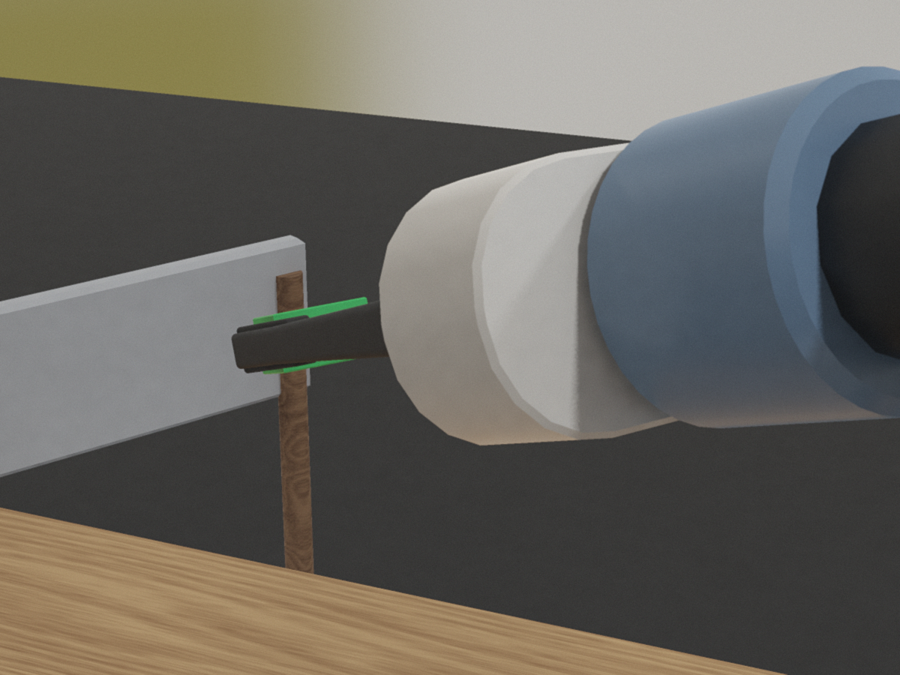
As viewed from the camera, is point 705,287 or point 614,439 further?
point 614,439

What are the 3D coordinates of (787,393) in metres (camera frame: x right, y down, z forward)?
(0.060, 0.010, 0.325)

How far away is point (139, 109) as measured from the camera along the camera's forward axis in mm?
5876

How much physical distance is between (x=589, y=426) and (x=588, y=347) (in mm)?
15

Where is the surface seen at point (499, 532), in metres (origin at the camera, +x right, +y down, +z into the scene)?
(0.081, 0.323, 3.022)

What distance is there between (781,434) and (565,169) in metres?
3.106

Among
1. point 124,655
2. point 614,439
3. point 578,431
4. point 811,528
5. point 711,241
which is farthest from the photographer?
point 614,439

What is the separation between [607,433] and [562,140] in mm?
5150

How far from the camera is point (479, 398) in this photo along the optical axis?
0.351 metres

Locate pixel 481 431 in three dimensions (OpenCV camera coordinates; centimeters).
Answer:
(0.6, 1.9, 36.4)

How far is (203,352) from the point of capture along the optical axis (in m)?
1.671

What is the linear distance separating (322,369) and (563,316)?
3.384 metres

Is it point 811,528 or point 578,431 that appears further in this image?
point 811,528

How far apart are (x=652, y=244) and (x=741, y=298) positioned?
0.079 feet

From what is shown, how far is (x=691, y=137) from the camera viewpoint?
339 mm

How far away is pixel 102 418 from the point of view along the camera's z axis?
162.2 cm

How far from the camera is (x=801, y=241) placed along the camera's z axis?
311 millimetres

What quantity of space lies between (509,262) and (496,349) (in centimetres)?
1.7

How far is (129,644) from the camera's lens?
915mm

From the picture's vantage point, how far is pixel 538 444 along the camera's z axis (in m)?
3.360

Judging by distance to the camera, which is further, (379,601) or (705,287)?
(379,601)

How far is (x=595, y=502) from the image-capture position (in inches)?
123.21

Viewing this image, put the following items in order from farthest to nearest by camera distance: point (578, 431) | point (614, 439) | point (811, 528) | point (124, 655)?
point (614, 439)
point (811, 528)
point (124, 655)
point (578, 431)
